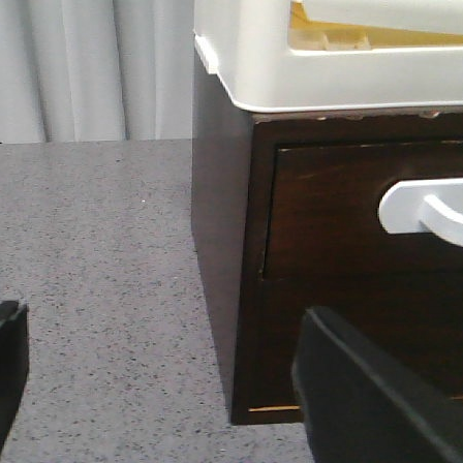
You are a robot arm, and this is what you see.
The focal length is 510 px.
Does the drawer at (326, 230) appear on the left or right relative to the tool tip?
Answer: right
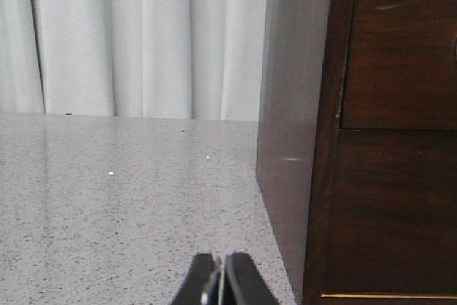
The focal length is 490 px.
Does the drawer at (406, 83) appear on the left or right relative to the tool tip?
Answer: right
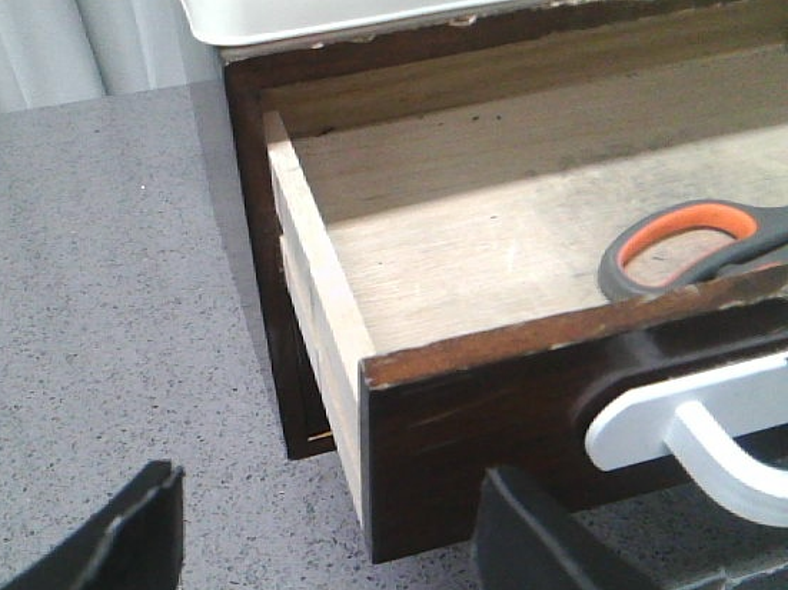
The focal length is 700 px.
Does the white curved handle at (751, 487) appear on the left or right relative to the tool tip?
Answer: right
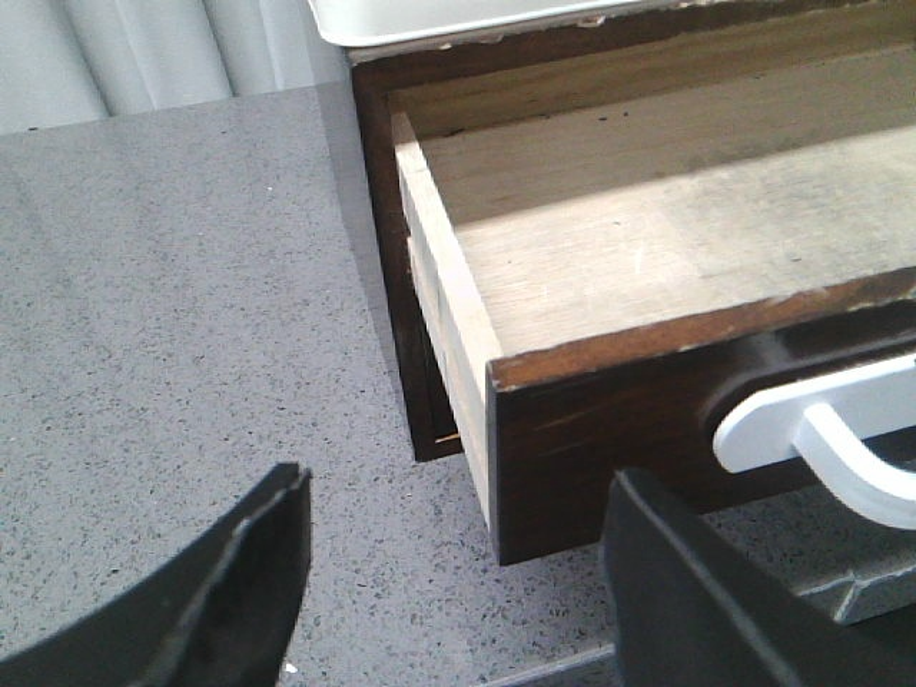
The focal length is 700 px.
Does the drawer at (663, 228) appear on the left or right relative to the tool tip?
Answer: right
